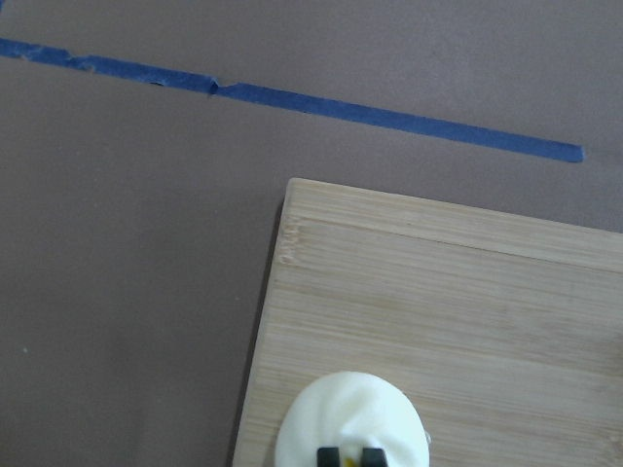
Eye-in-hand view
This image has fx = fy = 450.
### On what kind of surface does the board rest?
A plain, dark greyish surface

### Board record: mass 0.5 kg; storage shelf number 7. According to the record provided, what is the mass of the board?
The recorded mass of the board is 0.5 kg.

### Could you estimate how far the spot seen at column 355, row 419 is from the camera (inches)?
Approximately 6.8 in

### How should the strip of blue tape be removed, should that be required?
Peel it slowly from one end

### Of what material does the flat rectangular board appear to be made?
The board appears to be made of wood, possibly bamboo.

